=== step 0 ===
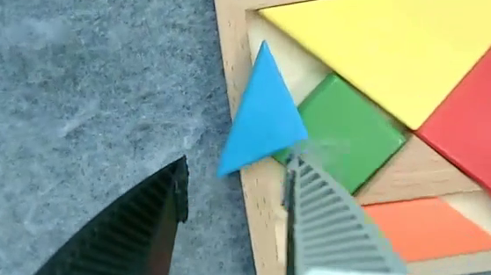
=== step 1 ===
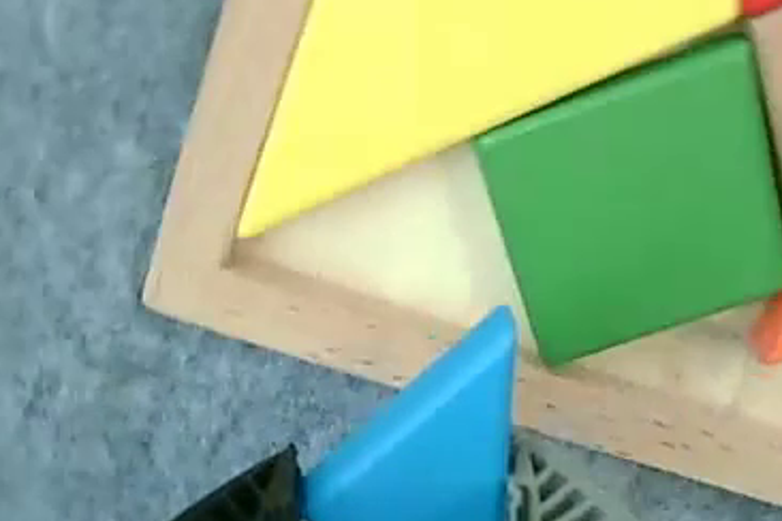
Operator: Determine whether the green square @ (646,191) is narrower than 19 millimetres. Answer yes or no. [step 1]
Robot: no
